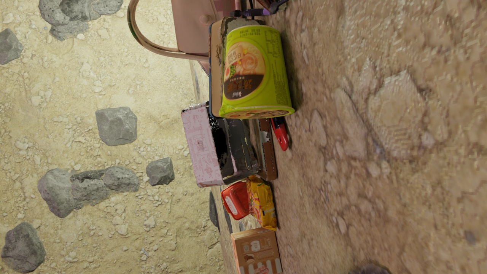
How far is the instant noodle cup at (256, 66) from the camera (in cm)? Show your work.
Opposite edges: (256, 25), (256, 118)
True span parallel to the image plane ≈ 13.9 cm
Span in the image = 118 − 25 = 93 px
Focal length ≈ 350 px
Distance = focal length × true span ÷ span in the image = 350 × 13.9 ÷ 93 = 52.3 cm
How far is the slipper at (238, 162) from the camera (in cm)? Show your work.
Opposite edges: (242, 146), (242, 179)
True span parallel to the image plane ≈ 8.8 cm
Span in the image = 179 − 146 = 33 px
Distance = focal length × true span ÷ span in the image = 350 × 8.8 ÷ 33 = 93.3 cm
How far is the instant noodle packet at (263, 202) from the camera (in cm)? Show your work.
Opposite edges: (257, 176), (265, 228)
True span parallel to the image plane ≈ 11.7 cm
Span in the image = √((265 − 257)² + (228 − 176)²) = 53 px
Distance = focal length × true span ÷ span in the image = 350 × 11.7 ÷ 53 = 77.3 cm
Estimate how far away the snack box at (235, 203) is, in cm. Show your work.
Opposite edges: (236, 182), (236, 220)
True span parallel to the image plane ≈ 9.9 cm
Span in the image = 220 − 182 = 38 px
Distance = focal length × true span ÷ span in the image = 350 × 9.9 ÷ 38 = 91.2 cm
